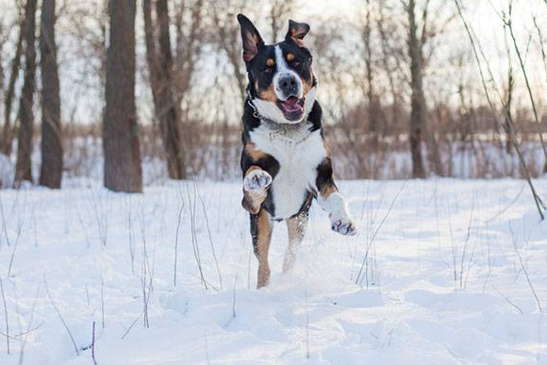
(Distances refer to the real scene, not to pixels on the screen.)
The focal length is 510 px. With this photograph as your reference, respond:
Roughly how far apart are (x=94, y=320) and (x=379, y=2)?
16620 mm

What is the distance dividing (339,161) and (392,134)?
9.54ft

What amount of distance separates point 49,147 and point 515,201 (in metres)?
9.10

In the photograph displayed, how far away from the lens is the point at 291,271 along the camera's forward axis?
11.9 ft

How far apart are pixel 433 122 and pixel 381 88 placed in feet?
7.48

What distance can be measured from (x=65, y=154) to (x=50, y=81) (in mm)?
8473

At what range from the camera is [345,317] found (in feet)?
8.60

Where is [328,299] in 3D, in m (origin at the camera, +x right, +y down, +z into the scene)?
(0.33, 0.69, 2.97)

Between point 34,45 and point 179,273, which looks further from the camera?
point 34,45

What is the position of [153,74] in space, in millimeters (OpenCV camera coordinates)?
(-3165, -2854, 13711)

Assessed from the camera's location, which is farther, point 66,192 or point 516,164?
point 516,164

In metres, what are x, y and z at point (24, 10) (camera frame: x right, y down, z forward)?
(-6.50, -4.48, 13.77)

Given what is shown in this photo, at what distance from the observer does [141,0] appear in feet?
45.7

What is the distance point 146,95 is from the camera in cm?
1906

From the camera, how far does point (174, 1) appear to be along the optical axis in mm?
15128

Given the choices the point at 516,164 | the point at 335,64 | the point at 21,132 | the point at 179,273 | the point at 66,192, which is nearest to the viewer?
the point at 179,273

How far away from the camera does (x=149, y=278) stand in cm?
349

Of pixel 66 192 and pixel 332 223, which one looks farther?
pixel 66 192

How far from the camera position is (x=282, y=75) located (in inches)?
124

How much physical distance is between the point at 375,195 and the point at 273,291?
5.54m

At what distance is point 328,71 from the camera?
60.8 feet

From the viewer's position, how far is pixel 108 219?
5997 millimetres

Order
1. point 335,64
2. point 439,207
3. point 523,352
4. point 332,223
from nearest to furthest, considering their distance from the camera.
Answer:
1. point 523,352
2. point 332,223
3. point 439,207
4. point 335,64
